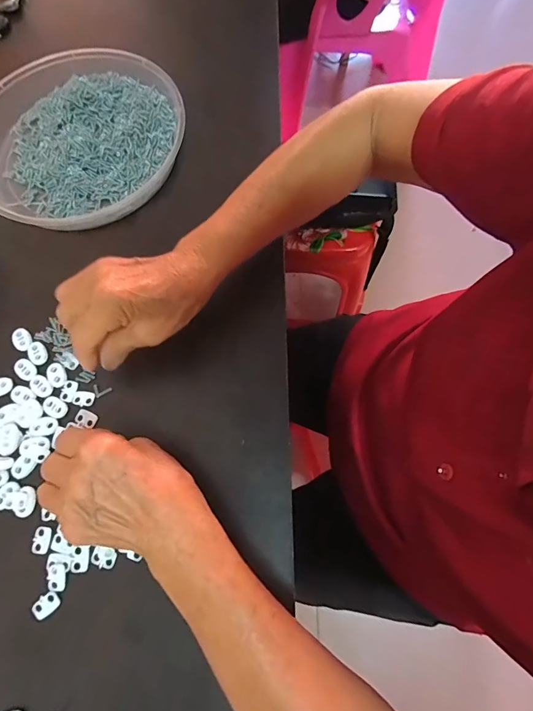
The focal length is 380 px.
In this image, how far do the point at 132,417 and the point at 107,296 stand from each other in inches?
4.95

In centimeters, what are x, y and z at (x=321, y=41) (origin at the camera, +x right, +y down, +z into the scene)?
(13.0, -77.7, 88.0)

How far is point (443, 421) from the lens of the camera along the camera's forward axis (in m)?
0.301

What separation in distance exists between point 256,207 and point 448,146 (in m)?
0.132

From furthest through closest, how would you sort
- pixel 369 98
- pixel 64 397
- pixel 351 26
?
pixel 351 26
pixel 64 397
pixel 369 98

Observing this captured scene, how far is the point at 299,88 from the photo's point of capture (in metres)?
1.023

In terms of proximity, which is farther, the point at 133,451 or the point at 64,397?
the point at 64,397

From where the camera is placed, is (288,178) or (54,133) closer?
(288,178)

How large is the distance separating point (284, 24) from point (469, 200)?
0.912 metres

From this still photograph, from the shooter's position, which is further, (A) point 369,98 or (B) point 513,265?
(A) point 369,98

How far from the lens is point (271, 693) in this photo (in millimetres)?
221

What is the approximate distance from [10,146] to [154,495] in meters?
0.431

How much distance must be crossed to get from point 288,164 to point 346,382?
0.269m

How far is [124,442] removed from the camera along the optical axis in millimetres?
251

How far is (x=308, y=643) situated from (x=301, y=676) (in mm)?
20

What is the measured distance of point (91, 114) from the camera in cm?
40.6

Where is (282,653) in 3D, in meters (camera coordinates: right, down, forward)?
(0.007, 0.162, 0.226)

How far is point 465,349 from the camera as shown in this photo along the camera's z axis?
0.905 feet

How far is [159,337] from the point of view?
0.896 ft

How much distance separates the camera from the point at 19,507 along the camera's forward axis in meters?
0.299

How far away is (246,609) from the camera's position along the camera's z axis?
0.226 m

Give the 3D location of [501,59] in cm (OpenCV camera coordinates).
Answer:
(118.1, -151.1, 188.7)

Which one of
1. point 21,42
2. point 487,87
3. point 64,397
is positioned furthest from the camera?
point 21,42
